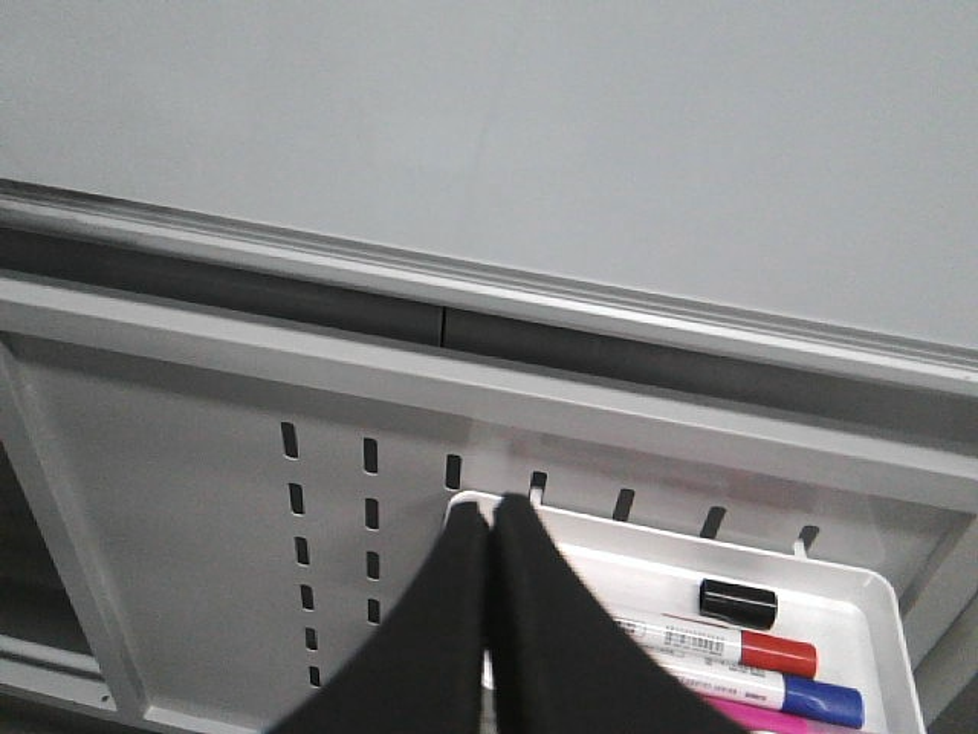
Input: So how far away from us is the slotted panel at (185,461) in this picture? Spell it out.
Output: thirty-eight centimetres
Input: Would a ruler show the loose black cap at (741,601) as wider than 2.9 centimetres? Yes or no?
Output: no
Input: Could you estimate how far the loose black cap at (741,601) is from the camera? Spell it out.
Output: thirty-four centimetres
